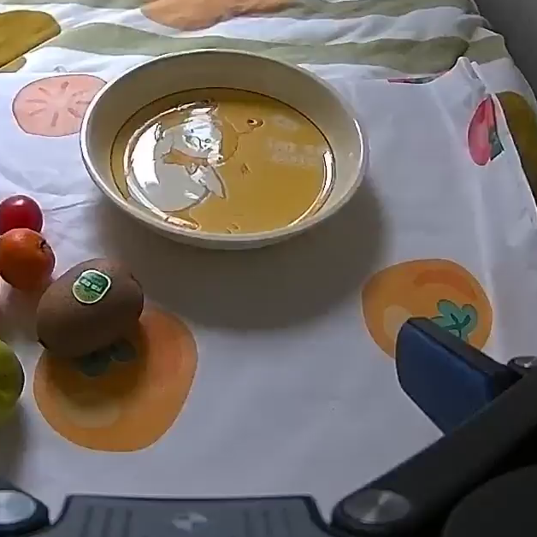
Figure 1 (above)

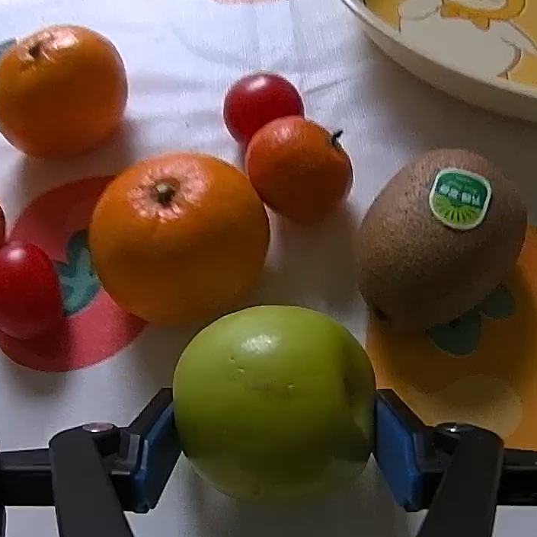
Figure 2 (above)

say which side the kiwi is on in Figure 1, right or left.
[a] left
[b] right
a
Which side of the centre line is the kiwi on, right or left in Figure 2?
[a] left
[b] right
b
